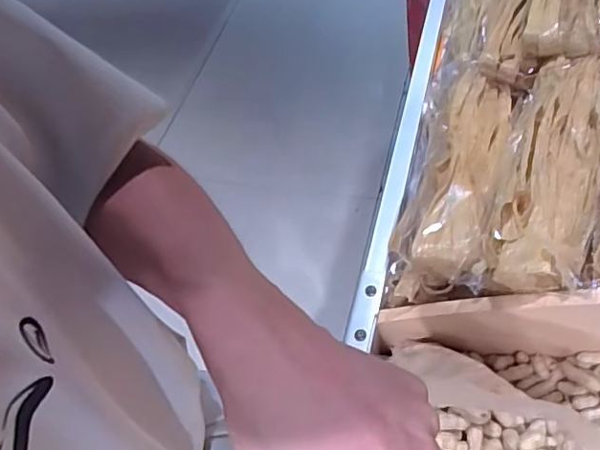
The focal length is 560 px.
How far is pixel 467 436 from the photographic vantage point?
45.1 centimetres

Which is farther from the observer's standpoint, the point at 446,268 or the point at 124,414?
the point at 446,268

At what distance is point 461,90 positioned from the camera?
71.0cm

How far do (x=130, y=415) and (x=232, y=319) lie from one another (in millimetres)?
89

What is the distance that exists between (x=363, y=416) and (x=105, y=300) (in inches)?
5.47

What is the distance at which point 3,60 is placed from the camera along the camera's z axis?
0.285 m

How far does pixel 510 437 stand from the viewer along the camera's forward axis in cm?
43.1

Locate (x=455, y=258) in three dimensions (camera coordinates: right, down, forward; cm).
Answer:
(15.4, 3.3, 53.8)

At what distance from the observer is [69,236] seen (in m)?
0.267

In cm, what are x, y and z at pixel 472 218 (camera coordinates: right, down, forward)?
(17.6, -0.6, 55.4)

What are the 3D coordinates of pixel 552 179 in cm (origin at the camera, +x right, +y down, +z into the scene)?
(25.0, -4.5, 52.6)

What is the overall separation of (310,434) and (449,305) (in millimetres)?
355

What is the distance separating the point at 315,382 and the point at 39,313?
0.112 meters

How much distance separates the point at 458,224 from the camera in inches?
21.64

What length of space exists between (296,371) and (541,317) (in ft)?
1.146

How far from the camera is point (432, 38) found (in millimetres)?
905

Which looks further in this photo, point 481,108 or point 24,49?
point 481,108

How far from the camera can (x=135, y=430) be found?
30.0cm

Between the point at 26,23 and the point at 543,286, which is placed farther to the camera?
the point at 543,286

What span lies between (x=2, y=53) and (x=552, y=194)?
1.471 ft

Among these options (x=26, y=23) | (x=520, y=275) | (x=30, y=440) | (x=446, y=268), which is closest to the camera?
(x=30, y=440)

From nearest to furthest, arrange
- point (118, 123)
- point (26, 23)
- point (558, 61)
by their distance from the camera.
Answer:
point (26, 23)
point (118, 123)
point (558, 61)

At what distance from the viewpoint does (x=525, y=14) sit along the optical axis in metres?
0.724
